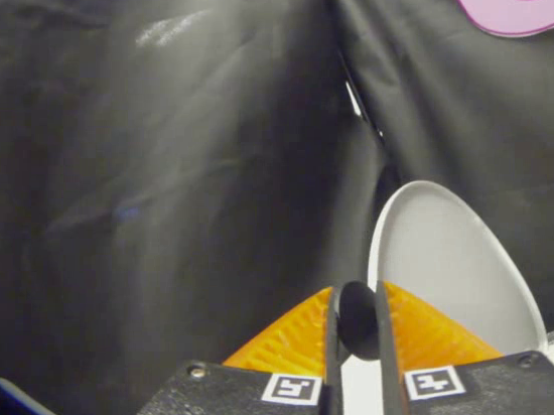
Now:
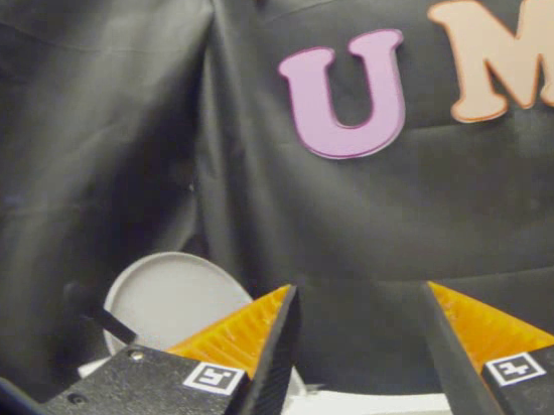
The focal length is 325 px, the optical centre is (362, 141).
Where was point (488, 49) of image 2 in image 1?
out of view
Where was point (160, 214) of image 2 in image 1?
[333, 152]
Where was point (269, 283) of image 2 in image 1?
[485, 208]
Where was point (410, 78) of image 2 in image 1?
out of view
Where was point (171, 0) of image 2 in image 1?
out of view
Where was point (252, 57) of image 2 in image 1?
out of view
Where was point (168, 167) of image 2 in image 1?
[329, 87]
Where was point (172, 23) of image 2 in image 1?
out of view
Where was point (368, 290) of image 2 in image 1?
out of view
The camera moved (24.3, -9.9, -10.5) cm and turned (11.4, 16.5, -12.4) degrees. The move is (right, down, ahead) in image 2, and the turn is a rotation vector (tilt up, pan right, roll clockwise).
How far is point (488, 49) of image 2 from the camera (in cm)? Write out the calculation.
Match in image 1: out of view, so can't triangulate
Depth ≈ 65.1 cm
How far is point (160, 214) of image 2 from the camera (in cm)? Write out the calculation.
Match in image 1: (333, 152)
Lens distortion: too large to triangulate
Depth ≈ 60.7 cm
